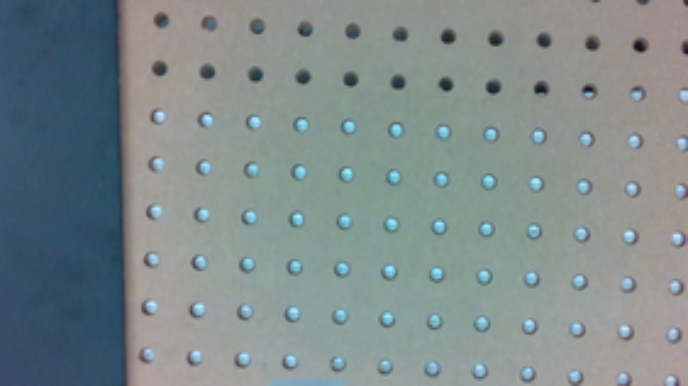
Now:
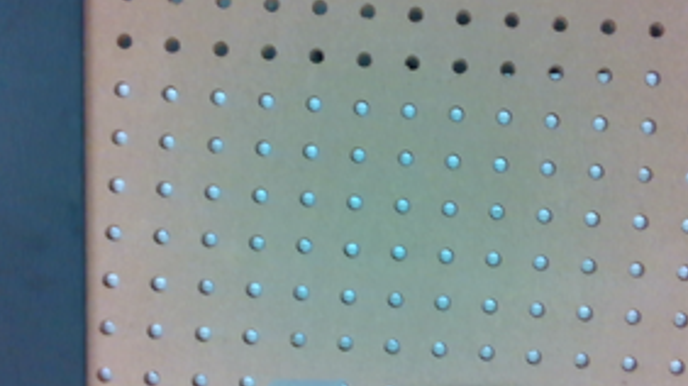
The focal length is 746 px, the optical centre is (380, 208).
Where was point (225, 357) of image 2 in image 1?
[264, 383]
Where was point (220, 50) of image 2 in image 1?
[255, 75]
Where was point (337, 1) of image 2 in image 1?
[370, 24]
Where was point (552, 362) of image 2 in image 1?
[594, 383]
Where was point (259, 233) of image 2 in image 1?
[297, 257]
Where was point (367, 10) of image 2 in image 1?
[399, 33]
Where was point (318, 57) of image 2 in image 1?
[352, 80]
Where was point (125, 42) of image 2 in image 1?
[160, 69]
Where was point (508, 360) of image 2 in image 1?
[550, 381]
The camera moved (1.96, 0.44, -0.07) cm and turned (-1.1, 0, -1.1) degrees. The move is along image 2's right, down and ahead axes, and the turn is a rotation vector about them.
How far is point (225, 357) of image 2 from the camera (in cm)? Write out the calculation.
Same point in image 1: (264, 383)
Lens distortion: small
Without the rotation = (264, 383) rotated by (1.1, 0, 1.1) degrees = (261, 366)
Disparity in x = 261 - 225 = 36 px
Pixels from centre = 261 - 380 = -119 px
Depth = (focal length · move right - pixels from centre · move ahead) / disparity = (746 · 1.96 - (-119) · (-0.07)) / 36 = (1462.16 - 8.33) / 36 = 1453.83 / 36 = 40.4 cm
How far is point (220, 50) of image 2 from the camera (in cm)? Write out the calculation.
Same point in image 1: (255, 75)
Lens distortion: small
Without the rotation = (255, 75) rotated by (1.1, 0, 1.1) degrees = (257, 58)
Disparity in x = 257 - 220 = 37 px
Pixels from centre = 257 - 380 = -123 px
Depth = (focal length · move right - pixels from centre · move ahead) / disparity = (746 · 1.96 - (-123) · (-0.07)) / 37 = (1462.16 - 8.61) / 37 = 1453.55 / 37 = 39.3 cm
